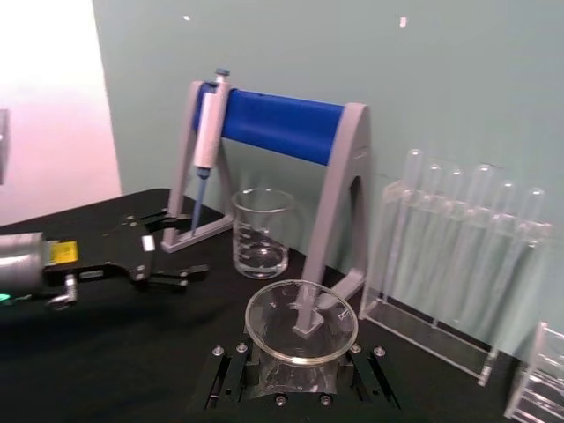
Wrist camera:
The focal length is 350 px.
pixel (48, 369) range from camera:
361 millimeters
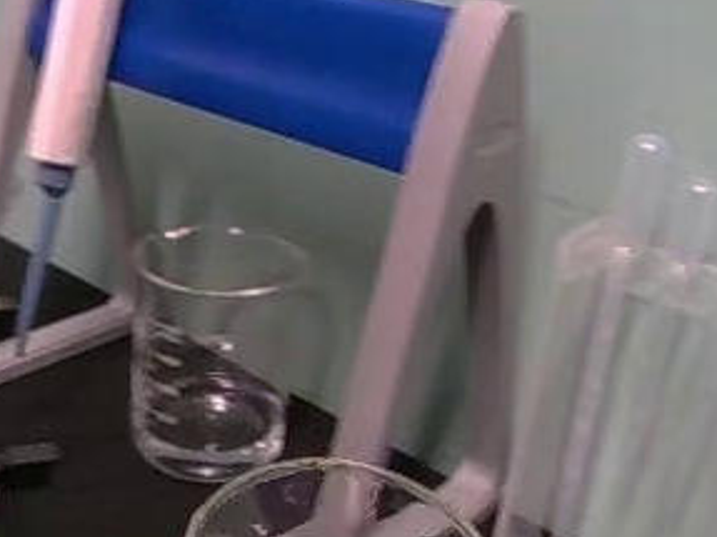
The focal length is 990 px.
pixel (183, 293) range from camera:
471 millimeters
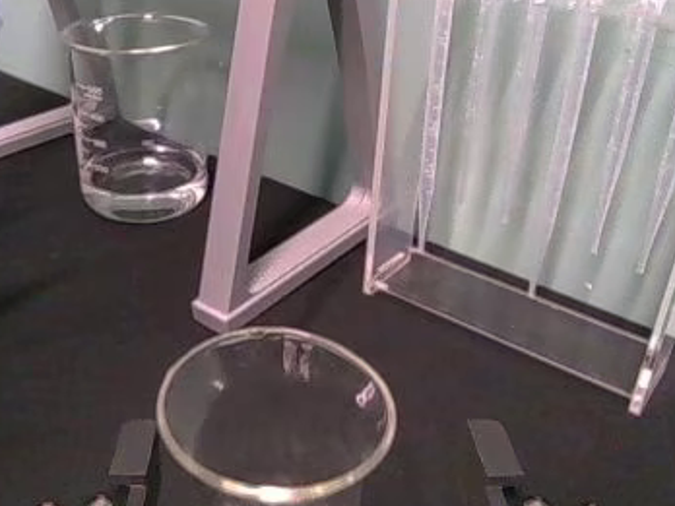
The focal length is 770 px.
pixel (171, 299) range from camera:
416 millimeters
